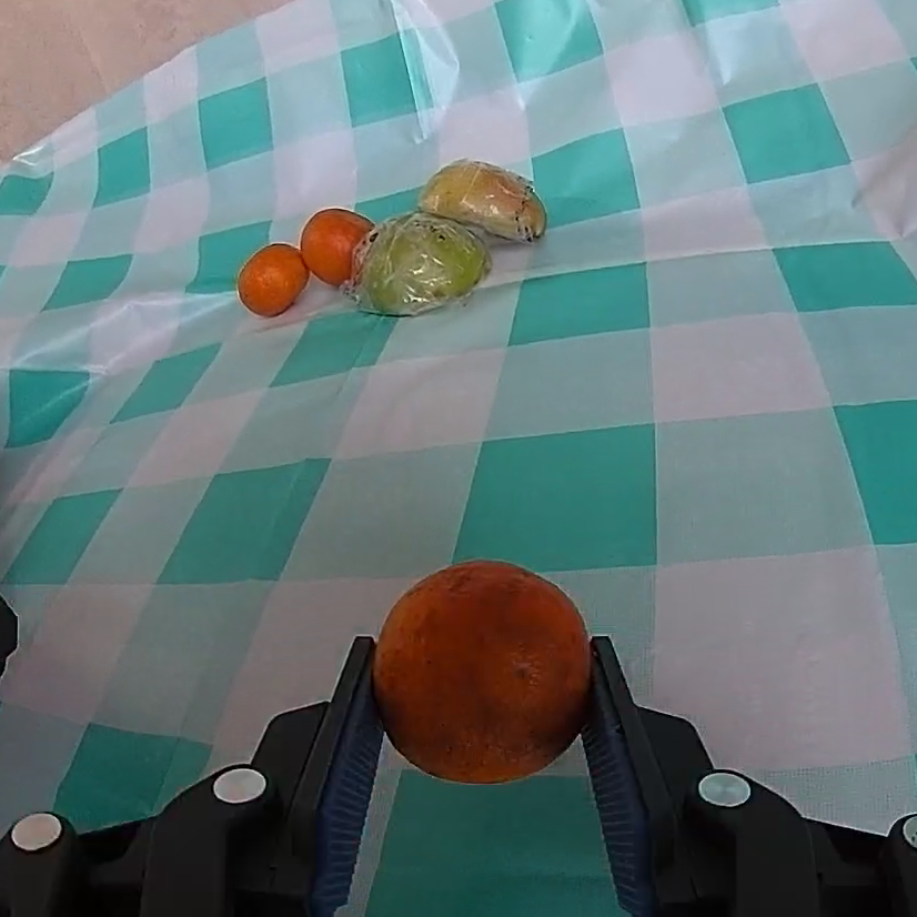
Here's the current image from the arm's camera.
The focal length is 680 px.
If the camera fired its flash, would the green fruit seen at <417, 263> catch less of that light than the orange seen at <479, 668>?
Yes.
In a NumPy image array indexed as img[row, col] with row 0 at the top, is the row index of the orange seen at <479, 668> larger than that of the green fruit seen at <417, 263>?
Yes.
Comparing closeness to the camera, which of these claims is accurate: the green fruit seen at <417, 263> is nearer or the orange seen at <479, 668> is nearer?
The orange is nearer.
